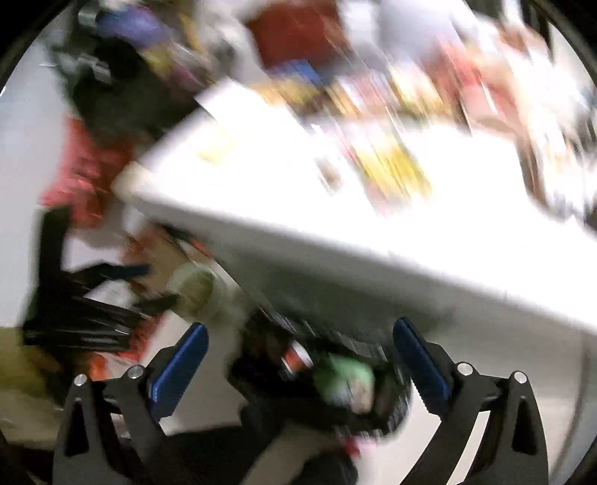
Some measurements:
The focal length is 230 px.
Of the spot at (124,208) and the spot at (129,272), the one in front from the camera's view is the spot at (129,272).
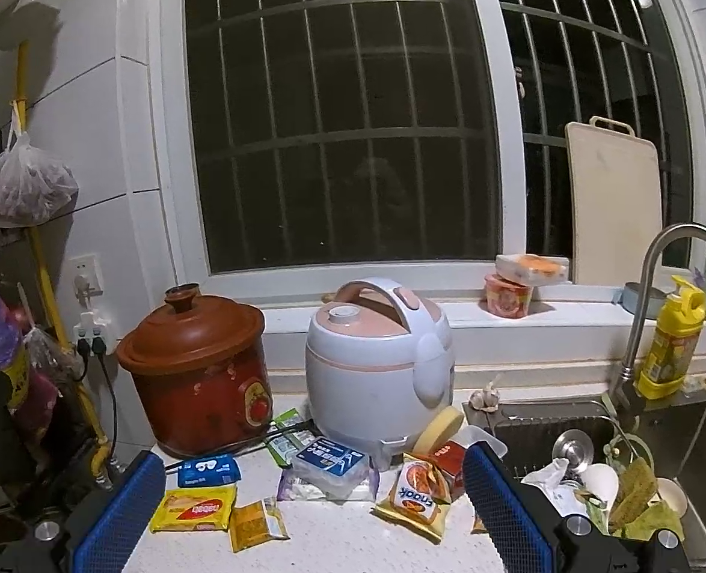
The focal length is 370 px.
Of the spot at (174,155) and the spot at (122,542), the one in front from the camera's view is the spot at (122,542).
